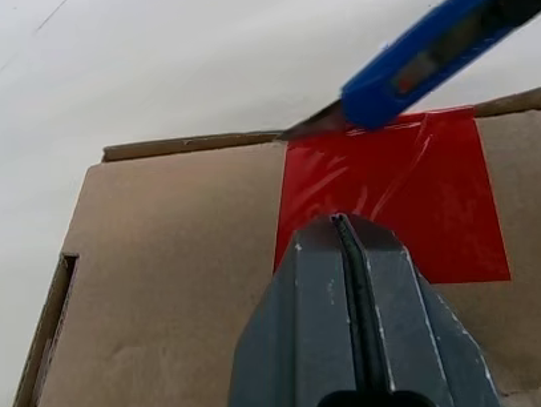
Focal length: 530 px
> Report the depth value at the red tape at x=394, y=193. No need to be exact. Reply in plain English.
About 108 mm from the camera.
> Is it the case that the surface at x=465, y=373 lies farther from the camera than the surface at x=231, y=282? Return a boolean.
False
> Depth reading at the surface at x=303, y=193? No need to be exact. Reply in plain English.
Roughly 113 mm.
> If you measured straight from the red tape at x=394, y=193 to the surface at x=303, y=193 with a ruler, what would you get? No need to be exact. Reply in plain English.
Roughly 19 mm.
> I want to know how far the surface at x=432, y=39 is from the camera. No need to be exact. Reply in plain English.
Looks like 108 mm.
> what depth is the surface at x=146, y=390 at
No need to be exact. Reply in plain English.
It's roughly 96 mm from the lens.
